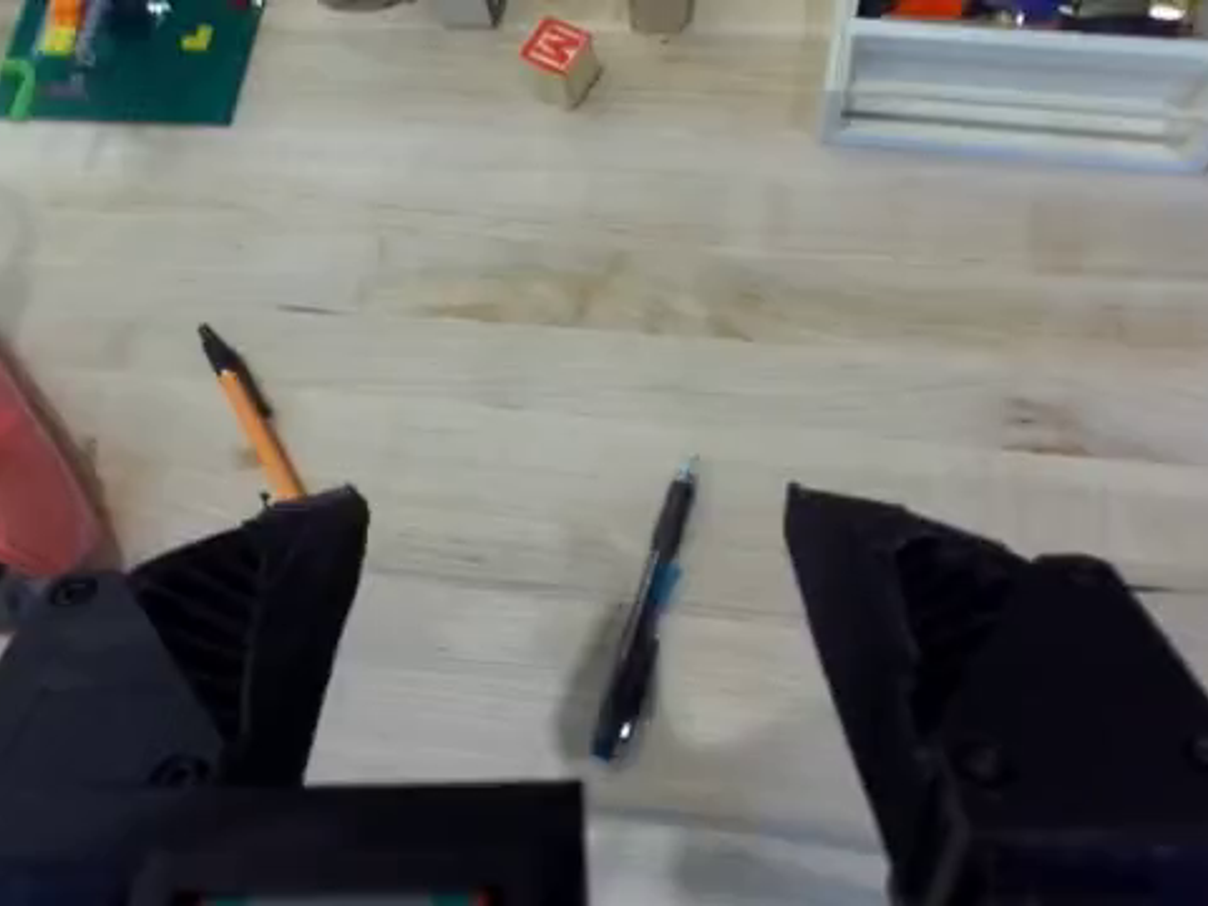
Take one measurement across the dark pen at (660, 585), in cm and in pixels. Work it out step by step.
Real size ≈ 14.0 cm
Opposite edges: (608, 762), (697, 463)
Size in the image = √((697 - 608)² + (762 - 463)²) = 312 px
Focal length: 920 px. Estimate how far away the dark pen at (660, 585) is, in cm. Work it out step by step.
Depth = focal length · real size / size in the image = 920 · 14.0 / 312 = 41.3 cm
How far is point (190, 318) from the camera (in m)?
0.498
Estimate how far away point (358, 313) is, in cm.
48.5
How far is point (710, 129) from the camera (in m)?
0.490
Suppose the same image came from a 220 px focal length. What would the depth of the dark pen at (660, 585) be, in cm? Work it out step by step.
Depth = focal length · real size / size in the image = 220 · 14.0 / 312 = 9.9 cm
